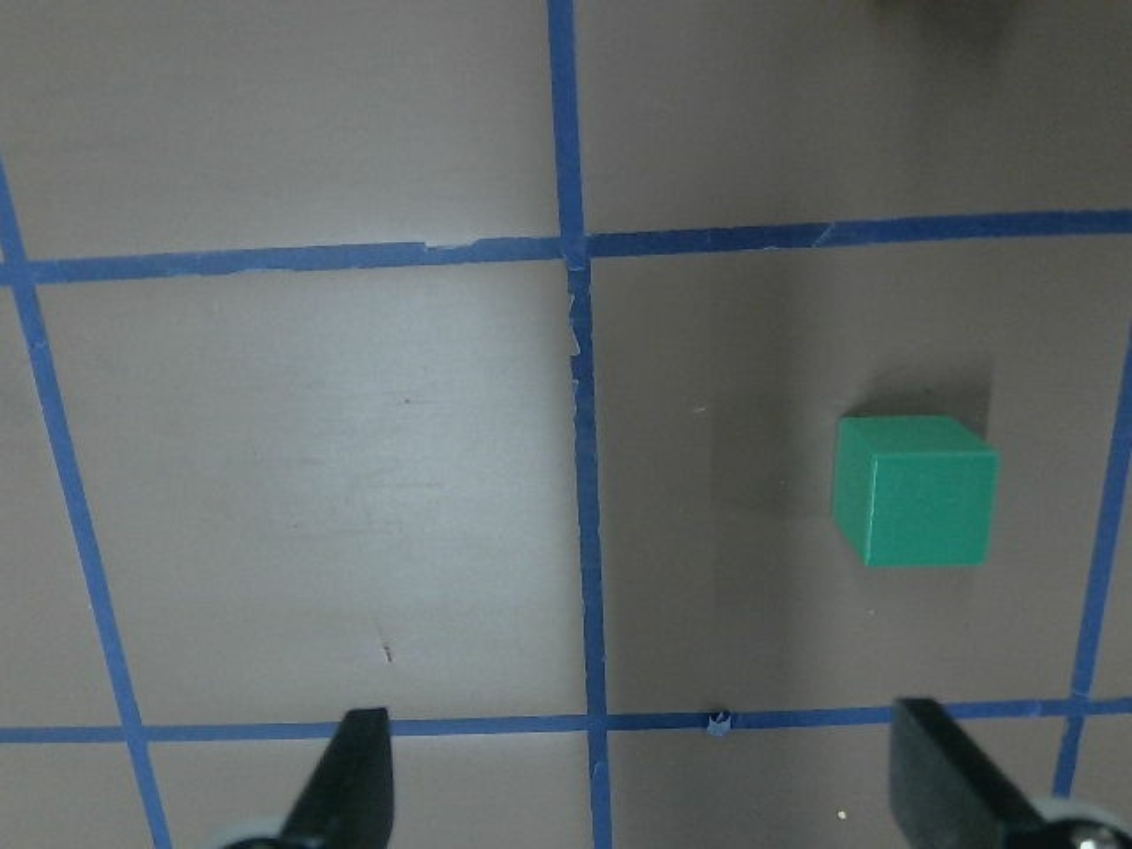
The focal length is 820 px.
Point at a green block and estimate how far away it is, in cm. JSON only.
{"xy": [917, 476], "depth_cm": 32.1}
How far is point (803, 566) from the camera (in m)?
0.390
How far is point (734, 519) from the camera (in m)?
0.382
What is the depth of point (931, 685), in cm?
40.9
